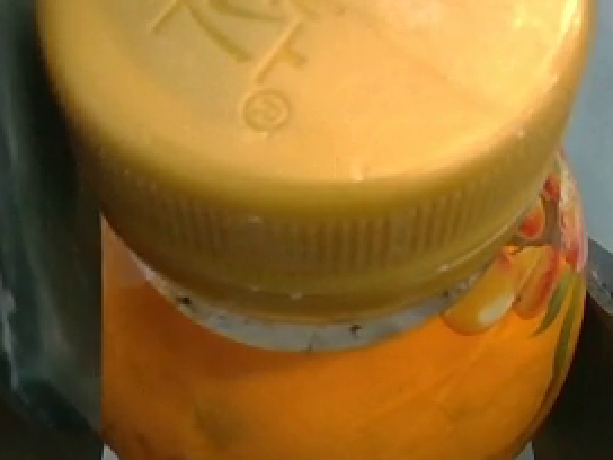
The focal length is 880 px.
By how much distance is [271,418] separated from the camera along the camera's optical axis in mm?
84

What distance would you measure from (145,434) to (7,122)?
0.042 meters

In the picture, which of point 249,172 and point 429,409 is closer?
point 249,172

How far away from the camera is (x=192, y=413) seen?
87 mm

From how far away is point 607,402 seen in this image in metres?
0.099

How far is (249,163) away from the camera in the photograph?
56 millimetres

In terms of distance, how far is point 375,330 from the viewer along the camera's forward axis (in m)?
0.080

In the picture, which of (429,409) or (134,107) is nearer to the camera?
(134,107)

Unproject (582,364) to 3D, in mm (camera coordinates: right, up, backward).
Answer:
(33, -16, -107)

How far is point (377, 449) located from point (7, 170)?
46 millimetres

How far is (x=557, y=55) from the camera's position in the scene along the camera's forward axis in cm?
6.0

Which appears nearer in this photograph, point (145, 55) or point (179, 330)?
point (145, 55)

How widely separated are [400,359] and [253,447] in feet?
0.053

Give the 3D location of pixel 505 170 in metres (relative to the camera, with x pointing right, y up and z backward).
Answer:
(0.013, 0.004, -0.060)

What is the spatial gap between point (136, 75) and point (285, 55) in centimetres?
1.0

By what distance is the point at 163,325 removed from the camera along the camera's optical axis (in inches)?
3.37

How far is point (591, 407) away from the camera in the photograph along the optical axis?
10.3cm

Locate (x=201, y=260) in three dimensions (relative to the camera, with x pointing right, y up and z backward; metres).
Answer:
(-0.008, -0.002, -0.065)

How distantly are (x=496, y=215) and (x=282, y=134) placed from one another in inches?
0.72

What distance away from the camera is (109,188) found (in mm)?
64
